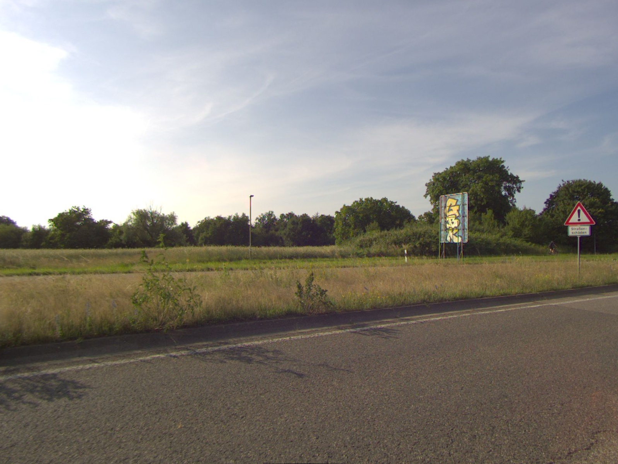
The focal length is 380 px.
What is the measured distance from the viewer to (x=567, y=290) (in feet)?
33.6

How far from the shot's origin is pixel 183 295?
6029 millimetres

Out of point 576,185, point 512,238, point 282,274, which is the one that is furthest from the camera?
point 576,185

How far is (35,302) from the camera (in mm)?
5269

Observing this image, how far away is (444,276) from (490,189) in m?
61.2

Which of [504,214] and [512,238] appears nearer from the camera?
[512,238]

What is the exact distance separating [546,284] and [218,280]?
28.4 feet

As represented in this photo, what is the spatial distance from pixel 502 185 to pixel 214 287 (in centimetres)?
7454

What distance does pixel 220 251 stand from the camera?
2953 cm

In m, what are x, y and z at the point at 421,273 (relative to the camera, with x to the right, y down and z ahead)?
(2.91, 1.04, 9.86)

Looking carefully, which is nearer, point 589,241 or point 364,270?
point 364,270

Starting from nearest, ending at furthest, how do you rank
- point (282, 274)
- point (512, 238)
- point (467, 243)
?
point (282, 274) < point (467, 243) < point (512, 238)

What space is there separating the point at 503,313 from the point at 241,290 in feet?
16.3

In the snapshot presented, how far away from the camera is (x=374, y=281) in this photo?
8489mm

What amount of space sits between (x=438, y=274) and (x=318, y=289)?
4766 mm

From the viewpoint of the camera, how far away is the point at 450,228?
31.3m

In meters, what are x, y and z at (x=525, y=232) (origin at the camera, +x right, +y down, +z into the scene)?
(30.71, 0.07, 54.27)

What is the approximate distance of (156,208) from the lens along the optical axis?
235ft

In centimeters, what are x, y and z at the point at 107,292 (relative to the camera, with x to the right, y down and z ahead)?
(-313, 90, 587)

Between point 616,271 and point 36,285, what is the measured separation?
663 inches

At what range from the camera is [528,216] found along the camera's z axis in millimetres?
53568

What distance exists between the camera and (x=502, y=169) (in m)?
68.6

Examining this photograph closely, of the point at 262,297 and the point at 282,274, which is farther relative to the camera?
the point at 282,274
